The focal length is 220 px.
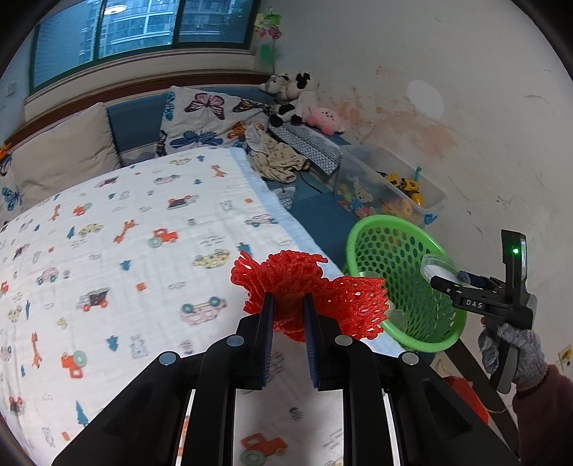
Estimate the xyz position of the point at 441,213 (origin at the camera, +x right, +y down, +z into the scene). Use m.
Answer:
(0.687, -0.134, 0.792)

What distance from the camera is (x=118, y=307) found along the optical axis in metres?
0.195

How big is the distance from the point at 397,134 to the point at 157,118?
1174mm

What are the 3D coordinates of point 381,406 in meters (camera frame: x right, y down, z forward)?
(0.026, 0.044, 0.044)

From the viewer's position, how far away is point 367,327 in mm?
130

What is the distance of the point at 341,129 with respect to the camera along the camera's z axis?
106.7cm

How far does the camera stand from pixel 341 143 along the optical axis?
1011 millimetres

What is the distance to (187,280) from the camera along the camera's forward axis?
24.5 centimetres

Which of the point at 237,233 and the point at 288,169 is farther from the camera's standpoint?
the point at 288,169

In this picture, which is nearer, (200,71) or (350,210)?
(350,210)

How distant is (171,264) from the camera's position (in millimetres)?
254

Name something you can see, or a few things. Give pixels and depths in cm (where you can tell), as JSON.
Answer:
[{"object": "lid", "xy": [436, 265], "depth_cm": 29.8}, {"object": "red foam net", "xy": [307, 286]}, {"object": "bed", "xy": [125, 251], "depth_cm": 24.8}]

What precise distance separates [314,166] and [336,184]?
0.202 m

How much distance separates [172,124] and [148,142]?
0.573 ft

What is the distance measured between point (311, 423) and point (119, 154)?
1266 millimetres

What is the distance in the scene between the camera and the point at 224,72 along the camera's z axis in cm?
112.2

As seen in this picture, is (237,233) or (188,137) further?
(188,137)

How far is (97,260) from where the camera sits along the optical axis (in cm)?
22.5
